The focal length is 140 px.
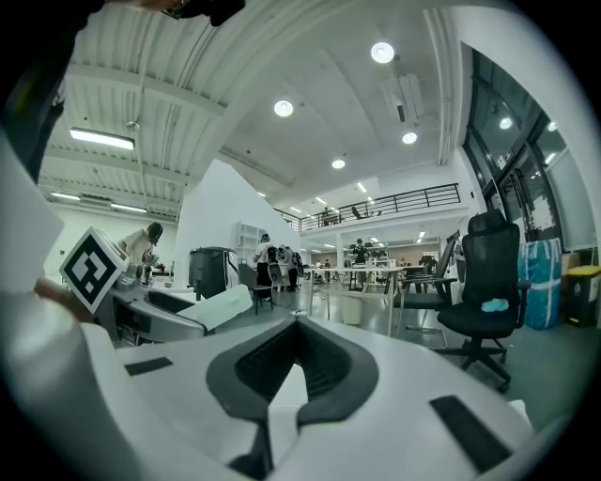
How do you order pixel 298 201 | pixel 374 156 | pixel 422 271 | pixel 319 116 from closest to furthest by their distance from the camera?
pixel 422 271 < pixel 319 116 < pixel 374 156 < pixel 298 201

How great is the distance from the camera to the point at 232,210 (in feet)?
10.120

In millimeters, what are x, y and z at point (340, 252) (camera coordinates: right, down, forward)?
(1683, 249, 5803)

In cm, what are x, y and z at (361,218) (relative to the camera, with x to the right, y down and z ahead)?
(258.6, -119.0, 568.7)

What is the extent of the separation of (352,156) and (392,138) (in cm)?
172.9

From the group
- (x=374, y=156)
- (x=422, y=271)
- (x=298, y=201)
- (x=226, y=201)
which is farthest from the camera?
(x=298, y=201)

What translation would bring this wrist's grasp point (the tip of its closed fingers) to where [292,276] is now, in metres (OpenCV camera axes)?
(-0.224, 0.843, 4.003)

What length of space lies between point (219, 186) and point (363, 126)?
4788mm

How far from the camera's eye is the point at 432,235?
15.591 ft

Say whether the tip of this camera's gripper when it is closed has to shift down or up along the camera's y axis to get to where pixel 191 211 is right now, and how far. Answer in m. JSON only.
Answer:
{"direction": "up", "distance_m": 0.686}

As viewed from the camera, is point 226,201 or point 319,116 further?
point 319,116

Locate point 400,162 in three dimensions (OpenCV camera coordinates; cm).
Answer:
(399.6, -336.8, 445.6)

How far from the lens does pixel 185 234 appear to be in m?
2.069

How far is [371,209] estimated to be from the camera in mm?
5515

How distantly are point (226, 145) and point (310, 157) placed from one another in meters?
3.306

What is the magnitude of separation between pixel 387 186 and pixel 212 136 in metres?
6.201

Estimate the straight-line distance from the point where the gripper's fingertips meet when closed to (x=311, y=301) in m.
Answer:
1.828

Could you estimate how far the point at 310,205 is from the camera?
8187 mm

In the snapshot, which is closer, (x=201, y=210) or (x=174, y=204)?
(x=201, y=210)

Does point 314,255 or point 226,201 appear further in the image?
point 314,255

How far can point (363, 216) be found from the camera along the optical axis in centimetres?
579.3

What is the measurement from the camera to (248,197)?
3.561m

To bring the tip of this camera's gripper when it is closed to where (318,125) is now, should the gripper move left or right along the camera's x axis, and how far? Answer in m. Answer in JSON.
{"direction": "right", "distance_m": 0.611}

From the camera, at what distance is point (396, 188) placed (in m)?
4.861

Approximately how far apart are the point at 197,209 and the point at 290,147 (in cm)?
425.6

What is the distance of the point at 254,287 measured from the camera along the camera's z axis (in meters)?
2.116

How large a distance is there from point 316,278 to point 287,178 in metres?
5.002
